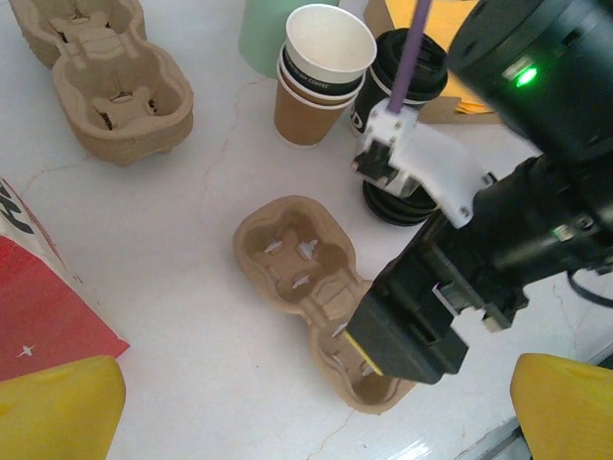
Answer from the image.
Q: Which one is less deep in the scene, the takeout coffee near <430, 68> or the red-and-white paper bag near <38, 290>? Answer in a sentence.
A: In this photo, of the takeout coffee near <430, 68> and the red-and-white paper bag near <38, 290>, the one closer to the camera is the red-and-white paper bag.
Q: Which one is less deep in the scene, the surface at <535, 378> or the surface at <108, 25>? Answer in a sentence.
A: In this photo, of the surface at <535, 378> and the surface at <108, 25>, the one closer to the camera is the surface at <535, 378>.
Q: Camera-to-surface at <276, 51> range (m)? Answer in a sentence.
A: The photo places the surface at <276, 51> at a depth of 0.458 m.
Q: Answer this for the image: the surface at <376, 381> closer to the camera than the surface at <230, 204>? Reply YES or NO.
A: YES
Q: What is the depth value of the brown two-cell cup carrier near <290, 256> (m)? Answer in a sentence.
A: The brown two-cell cup carrier near <290, 256> has a depth from the camera of 0.406 m.
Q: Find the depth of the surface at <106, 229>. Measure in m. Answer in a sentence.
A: From the look of it, the surface at <106, 229> is 0.370 m from the camera.
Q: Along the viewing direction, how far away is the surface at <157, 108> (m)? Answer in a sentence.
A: The surface at <157, 108> lies at roughly 0.383 m from the camera.
